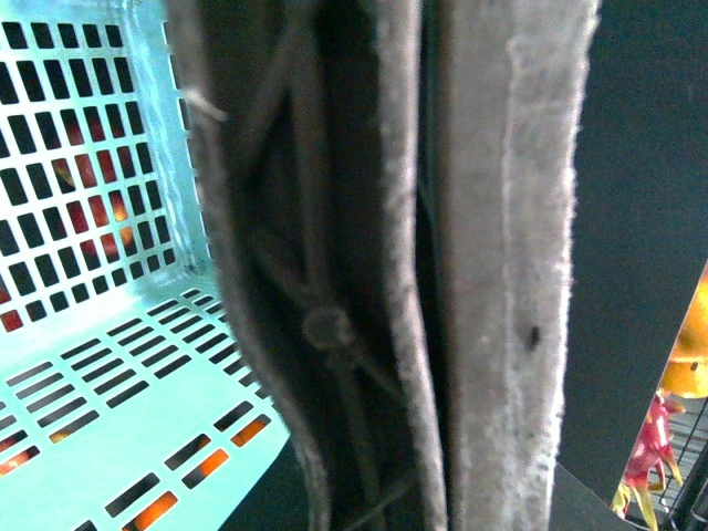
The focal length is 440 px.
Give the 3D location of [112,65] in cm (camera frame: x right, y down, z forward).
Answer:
(-14.9, -12.8, 27.1)

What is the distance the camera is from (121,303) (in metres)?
0.318

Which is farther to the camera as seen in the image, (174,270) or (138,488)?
(174,270)

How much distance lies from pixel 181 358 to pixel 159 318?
4.8 cm

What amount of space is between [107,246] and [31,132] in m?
0.084

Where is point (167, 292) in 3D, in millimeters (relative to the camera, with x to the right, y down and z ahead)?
(-140, 16, 332)

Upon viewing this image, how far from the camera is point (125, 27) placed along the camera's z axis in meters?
0.271

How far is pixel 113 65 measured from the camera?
27.1 centimetres

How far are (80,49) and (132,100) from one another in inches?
1.51

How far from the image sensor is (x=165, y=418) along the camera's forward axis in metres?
0.238

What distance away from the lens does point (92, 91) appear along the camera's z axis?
0.270 metres

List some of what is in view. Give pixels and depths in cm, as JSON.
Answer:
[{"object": "slotted basket floor", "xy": [112, 387], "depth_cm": 25.8}]

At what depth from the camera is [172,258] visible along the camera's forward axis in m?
0.345

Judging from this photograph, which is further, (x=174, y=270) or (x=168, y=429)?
(x=174, y=270)

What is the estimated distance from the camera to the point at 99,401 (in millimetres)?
250

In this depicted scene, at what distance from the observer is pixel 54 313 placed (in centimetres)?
29.0

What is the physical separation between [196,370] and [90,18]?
216mm
